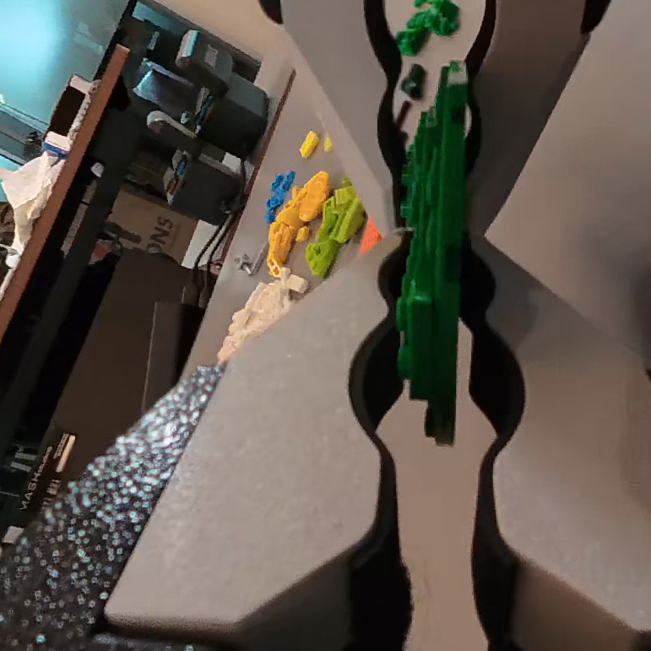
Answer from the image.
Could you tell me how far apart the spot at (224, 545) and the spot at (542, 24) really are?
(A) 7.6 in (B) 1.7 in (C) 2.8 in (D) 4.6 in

(D) 4.6 in

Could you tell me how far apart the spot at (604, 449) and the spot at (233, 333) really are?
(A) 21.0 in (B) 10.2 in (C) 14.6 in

(C) 14.6 in

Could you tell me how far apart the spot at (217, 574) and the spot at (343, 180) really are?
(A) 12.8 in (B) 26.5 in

(A) 12.8 in

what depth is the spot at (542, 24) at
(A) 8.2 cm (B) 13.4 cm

(B) 13.4 cm

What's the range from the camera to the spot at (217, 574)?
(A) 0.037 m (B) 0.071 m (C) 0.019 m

(B) 0.071 m

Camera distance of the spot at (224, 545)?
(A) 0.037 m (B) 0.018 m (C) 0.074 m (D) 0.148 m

(C) 0.074 m

